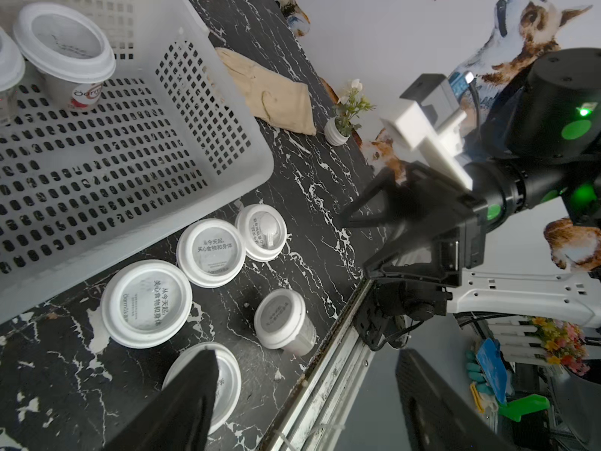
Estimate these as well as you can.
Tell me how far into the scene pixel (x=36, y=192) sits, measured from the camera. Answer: 258 millimetres
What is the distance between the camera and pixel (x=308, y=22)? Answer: 679 millimetres
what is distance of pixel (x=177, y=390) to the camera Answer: 70 millimetres
